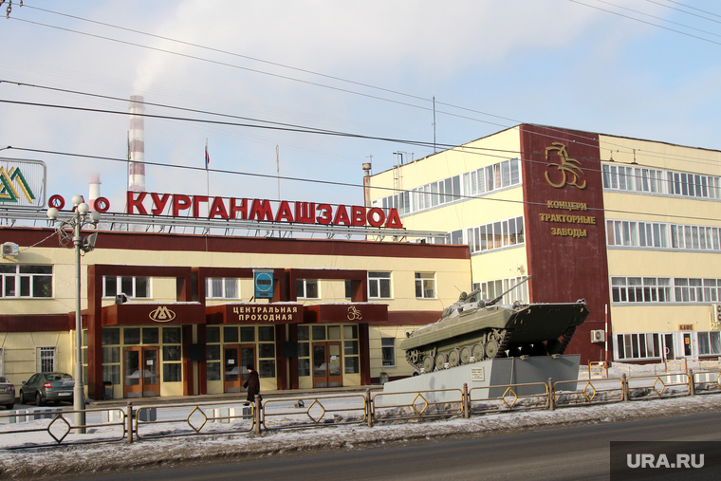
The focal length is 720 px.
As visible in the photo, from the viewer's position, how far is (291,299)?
3422cm

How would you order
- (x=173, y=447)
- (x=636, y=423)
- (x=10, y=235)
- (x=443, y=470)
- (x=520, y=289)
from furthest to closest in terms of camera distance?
(x=520, y=289) → (x=10, y=235) → (x=636, y=423) → (x=173, y=447) → (x=443, y=470)

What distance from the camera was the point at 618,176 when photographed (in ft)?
146

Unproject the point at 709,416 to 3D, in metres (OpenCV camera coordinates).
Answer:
(9.45, 4.76, 19.45)

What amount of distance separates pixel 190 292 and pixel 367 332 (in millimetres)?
9482

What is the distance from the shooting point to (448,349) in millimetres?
29766

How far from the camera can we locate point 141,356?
31.7m

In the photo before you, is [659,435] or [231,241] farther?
[231,241]

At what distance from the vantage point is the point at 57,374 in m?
29.0

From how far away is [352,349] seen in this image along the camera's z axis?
37031 millimetres

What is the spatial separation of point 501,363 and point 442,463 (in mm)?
12204

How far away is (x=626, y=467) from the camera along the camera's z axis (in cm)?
1220

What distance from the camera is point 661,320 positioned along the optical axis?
44.6 meters

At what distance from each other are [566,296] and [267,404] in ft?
72.3

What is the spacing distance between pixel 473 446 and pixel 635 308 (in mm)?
31253

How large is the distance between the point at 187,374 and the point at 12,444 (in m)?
16.5

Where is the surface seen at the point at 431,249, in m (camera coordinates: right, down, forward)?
(4.14, 0.50, 42.03)

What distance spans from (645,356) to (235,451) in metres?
34.6

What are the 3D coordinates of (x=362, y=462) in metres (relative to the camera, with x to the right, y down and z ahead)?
(0.05, 4.34, 14.02)

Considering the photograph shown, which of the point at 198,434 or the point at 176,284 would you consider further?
the point at 176,284

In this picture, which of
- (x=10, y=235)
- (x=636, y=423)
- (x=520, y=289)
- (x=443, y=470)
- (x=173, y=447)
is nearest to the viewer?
(x=443, y=470)

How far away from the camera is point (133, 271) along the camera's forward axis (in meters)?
30.0

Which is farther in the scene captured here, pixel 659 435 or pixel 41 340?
pixel 41 340
